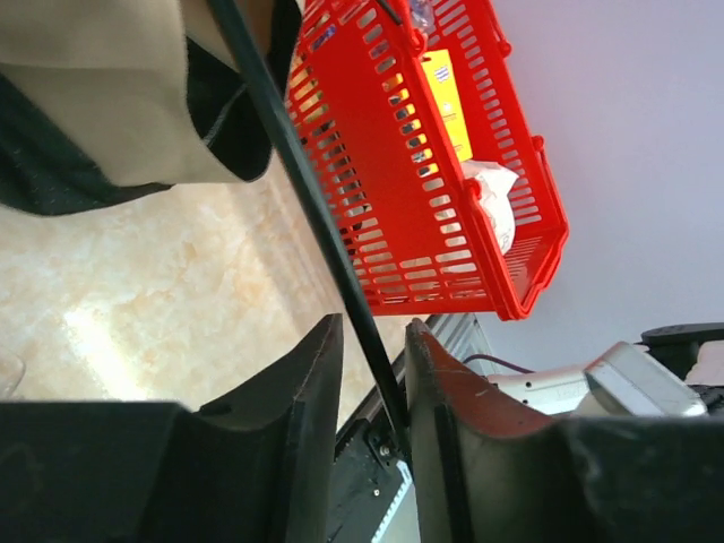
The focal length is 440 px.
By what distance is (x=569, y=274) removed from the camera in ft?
2.49

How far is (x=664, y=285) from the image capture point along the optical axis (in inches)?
27.17

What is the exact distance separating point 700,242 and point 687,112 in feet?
0.62

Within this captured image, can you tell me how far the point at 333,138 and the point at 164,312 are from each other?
0.903ft

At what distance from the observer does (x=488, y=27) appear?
0.64 m

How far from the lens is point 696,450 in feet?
0.10

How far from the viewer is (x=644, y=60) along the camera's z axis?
589 millimetres

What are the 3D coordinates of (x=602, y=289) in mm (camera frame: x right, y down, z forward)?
(395, 28, 740)

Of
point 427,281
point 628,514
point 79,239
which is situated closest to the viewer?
point 628,514

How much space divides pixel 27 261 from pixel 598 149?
2.338 feet

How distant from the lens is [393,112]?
45.0 cm

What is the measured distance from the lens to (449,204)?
0.46 m

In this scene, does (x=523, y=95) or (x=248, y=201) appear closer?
(x=248, y=201)

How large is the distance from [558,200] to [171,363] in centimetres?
57.9

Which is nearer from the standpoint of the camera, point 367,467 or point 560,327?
point 367,467

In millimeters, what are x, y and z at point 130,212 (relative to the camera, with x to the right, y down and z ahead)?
(-223, -56, 412)

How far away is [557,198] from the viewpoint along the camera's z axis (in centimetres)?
67.6
